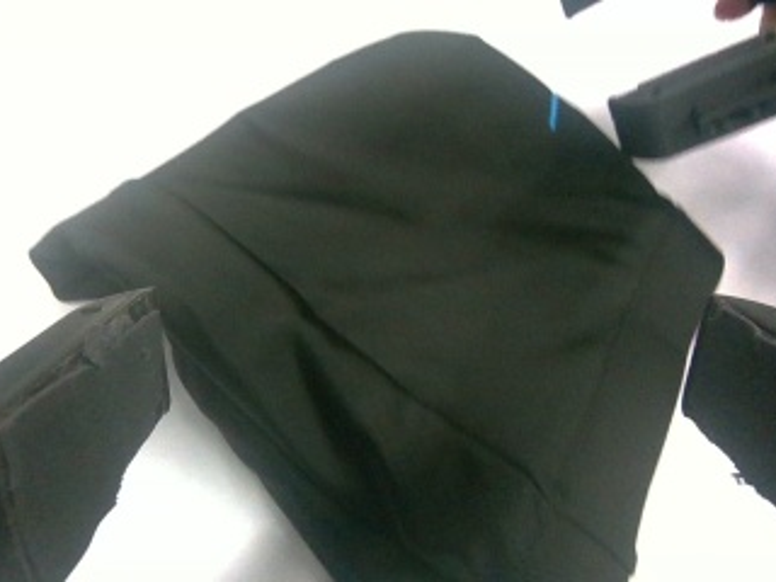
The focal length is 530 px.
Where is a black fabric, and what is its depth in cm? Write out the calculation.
Position in the image: (430, 275)
Edge pixels: (236, 118), (636, 524)
Apparent span = sqrt((636 - 236)^2 + (524 - 118)^2) = 570 px
Actual span ≈ 20.4 cm
Depth = focal length * actual span / apparent span = 530 * 20.4 / 570 = 19.0 cm
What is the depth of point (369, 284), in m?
0.186
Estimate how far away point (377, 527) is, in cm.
13.6
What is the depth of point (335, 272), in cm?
18.5
